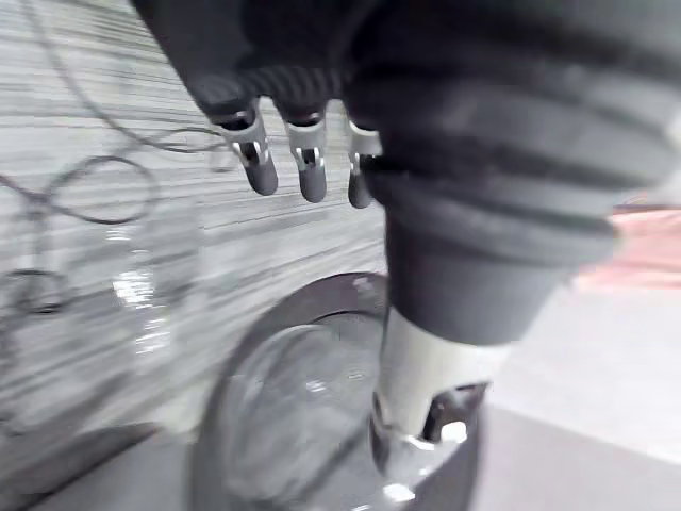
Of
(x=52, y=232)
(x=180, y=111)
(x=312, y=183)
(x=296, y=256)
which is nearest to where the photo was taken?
(x=312, y=183)

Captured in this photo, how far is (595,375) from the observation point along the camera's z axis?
114.9 cm

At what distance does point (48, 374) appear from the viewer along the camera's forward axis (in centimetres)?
52.0

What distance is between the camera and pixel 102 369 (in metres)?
0.581

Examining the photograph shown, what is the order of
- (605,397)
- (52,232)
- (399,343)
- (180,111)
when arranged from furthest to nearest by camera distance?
1. (605,397)
2. (180,111)
3. (52,232)
4. (399,343)

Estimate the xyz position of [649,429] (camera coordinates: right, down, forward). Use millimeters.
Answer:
(1025, 565, 1083)

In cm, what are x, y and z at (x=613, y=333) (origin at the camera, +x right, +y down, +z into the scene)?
(89.3, 23.6, 108.6)

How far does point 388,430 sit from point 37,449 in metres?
0.710

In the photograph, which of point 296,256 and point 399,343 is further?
point 296,256

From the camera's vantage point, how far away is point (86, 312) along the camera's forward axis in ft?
1.822

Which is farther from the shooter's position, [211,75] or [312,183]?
[312,183]

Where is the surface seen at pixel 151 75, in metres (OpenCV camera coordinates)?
(-0.370, -0.353, 0.601)

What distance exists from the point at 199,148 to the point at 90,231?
0.862ft

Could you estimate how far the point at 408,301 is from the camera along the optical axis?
0.224 feet

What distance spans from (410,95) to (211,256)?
751mm

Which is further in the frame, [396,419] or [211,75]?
[396,419]

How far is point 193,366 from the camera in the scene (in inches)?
28.32

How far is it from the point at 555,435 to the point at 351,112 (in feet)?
5.132

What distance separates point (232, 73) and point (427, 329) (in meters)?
0.068

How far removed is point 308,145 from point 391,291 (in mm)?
108

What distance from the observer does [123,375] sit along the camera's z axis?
2.000ft

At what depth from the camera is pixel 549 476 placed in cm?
106.8

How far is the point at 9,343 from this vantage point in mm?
479
